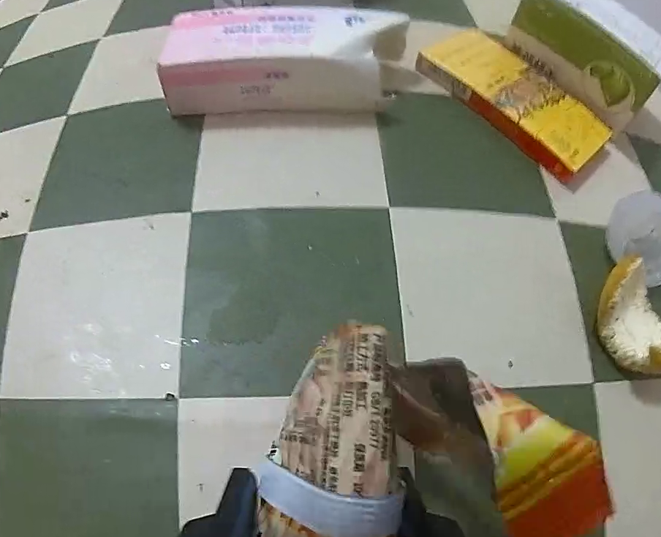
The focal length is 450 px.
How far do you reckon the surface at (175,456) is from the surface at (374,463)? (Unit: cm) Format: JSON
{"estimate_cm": 8.3}
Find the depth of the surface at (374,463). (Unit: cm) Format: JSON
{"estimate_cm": 8.8}
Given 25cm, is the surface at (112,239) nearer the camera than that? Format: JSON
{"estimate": true}
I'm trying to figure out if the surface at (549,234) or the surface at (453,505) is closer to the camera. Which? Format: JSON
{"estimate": "surface at (453,505)"}
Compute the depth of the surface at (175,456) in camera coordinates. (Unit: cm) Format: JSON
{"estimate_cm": 13.7}
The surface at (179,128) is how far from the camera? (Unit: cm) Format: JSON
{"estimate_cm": 20.3}
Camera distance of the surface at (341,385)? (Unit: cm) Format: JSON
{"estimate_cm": 9.9}
